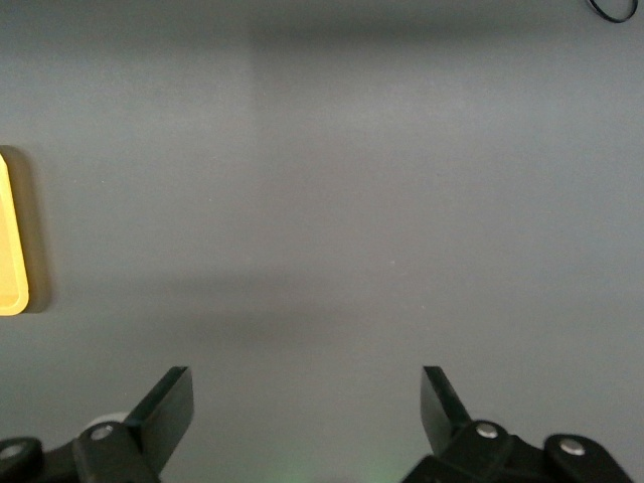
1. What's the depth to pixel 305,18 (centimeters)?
53.2 centimeters
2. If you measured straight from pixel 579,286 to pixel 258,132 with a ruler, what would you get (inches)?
21.4 inches
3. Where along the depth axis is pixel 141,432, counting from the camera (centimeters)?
11.4 centimeters
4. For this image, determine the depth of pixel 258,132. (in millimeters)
565 millimeters
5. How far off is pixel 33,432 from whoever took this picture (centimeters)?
68.1 centimeters
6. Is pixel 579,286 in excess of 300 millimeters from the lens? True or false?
true
